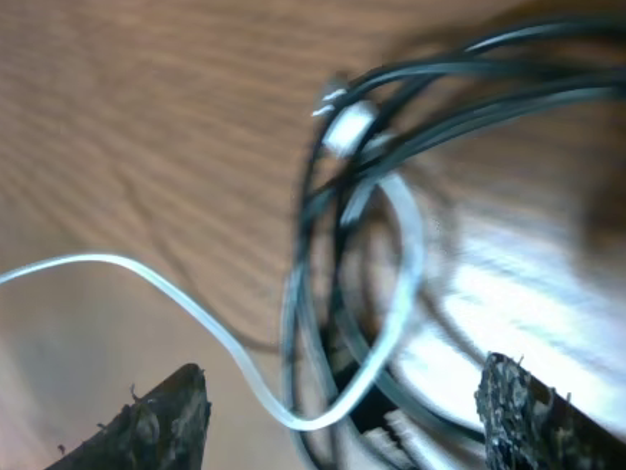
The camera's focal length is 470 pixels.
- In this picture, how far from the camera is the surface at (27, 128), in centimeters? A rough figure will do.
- Approximately 27 cm.
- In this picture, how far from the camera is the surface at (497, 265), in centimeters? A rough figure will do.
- Approximately 12 cm.
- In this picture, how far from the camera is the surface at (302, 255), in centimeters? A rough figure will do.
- Approximately 16 cm.
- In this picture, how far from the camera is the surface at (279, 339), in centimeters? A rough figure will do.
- Approximately 18 cm.
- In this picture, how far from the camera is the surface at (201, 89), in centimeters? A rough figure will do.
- Approximately 17 cm.
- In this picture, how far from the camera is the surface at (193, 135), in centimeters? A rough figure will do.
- Approximately 18 cm.
